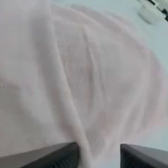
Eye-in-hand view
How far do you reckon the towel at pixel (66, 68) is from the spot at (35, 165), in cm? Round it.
About 13 cm apart.
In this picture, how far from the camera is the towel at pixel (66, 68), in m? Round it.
Somewhere near 0.17 m.
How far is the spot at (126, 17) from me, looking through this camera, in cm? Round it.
The spot at (126, 17) sits about 33 cm away.
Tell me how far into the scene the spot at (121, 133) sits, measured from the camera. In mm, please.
About 147 mm.
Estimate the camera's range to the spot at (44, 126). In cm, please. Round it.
Roughly 13 cm.
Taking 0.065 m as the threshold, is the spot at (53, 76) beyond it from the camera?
yes
